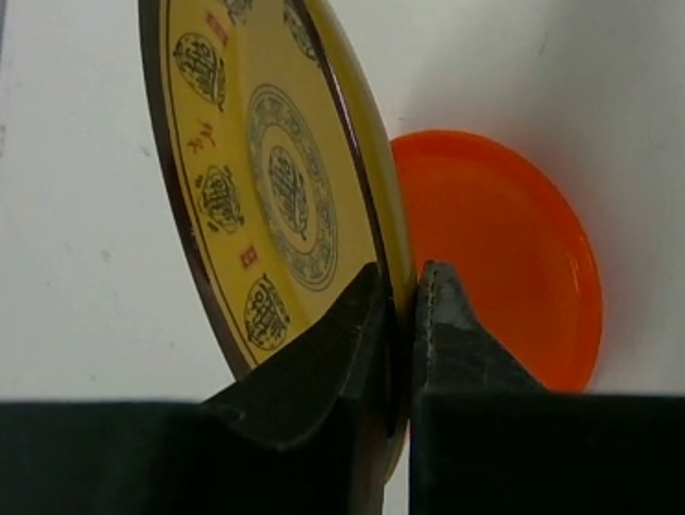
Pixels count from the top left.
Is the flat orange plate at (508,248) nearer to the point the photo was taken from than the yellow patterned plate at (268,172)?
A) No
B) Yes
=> A
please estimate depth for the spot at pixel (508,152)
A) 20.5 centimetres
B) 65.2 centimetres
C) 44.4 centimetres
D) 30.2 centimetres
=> D
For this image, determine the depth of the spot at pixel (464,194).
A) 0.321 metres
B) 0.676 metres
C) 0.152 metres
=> A
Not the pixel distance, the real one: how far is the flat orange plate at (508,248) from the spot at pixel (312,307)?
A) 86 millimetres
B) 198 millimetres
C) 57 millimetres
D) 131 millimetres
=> D
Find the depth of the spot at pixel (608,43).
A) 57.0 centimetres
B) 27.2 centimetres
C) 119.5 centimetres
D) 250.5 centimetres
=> B
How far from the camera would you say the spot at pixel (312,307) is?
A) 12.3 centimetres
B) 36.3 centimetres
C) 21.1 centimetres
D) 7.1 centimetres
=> C
